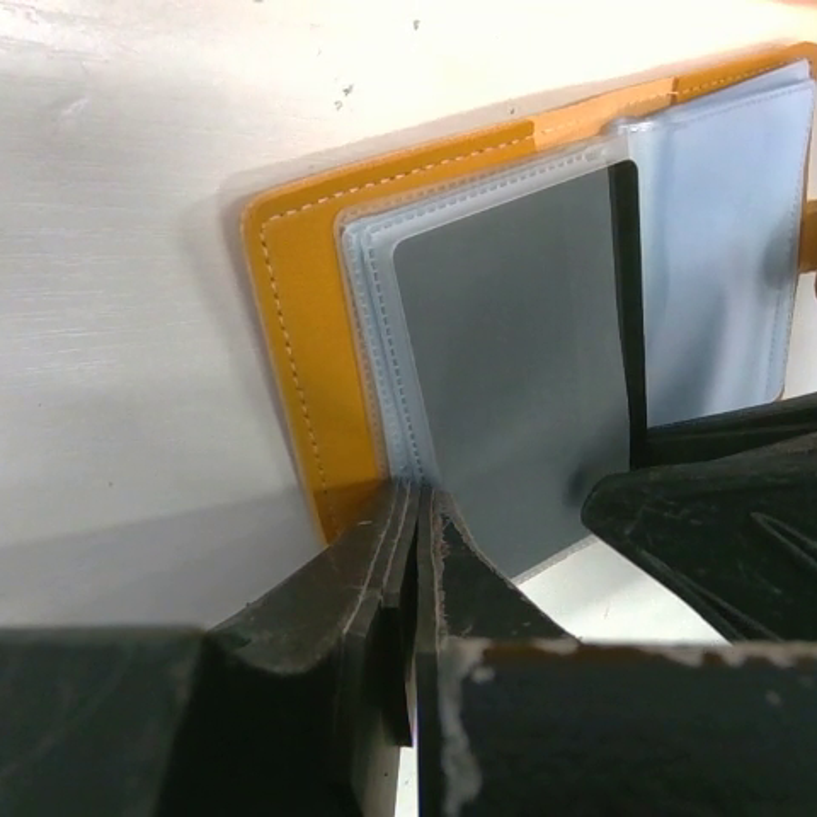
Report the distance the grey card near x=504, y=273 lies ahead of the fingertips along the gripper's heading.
~31 mm

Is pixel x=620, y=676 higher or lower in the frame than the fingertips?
lower

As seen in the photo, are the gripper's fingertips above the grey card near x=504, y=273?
no

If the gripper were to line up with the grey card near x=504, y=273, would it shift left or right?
right

